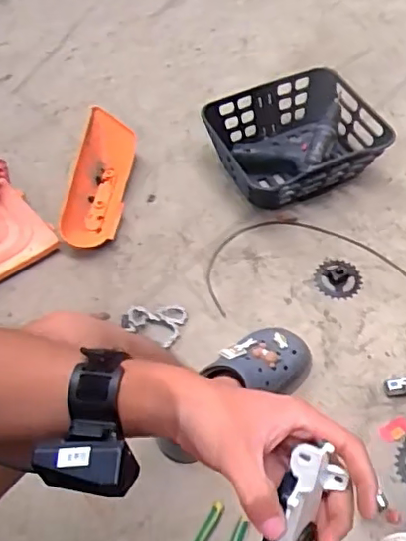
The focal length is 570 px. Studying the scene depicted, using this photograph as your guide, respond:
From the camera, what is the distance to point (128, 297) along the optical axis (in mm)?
1026

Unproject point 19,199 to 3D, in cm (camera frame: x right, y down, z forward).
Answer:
(-35.9, -13.9, 113.1)

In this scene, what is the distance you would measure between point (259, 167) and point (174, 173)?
0.594 ft

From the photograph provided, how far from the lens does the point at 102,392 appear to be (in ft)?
1.303

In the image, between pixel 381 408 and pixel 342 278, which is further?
pixel 342 278

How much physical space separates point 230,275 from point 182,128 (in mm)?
436

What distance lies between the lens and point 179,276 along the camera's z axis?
1.059 metres

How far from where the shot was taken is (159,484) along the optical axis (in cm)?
82.8

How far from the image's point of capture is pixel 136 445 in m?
0.874

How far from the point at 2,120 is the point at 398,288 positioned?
0.997 meters

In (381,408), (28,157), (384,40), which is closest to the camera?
(381,408)

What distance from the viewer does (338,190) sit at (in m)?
1.160

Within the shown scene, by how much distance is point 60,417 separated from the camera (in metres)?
0.410

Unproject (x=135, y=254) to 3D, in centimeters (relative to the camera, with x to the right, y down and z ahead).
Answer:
(-13.0, -3.1, 110.2)

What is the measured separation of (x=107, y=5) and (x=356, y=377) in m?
1.218

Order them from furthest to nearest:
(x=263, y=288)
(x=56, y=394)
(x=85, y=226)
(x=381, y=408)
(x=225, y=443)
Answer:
(x=85, y=226) → (x=263, y=288) → (x=381, y=408) → (x=56, y=394) → (x=225, y=443)

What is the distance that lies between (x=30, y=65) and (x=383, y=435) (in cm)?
120.2

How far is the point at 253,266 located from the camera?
42.08 inches

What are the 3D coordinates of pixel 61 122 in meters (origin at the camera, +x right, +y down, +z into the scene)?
(-0.334, -0.349, 1.359)

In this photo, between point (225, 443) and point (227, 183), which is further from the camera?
point (227, 183)

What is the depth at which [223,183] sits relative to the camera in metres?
1.172

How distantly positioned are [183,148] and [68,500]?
770 millimetres
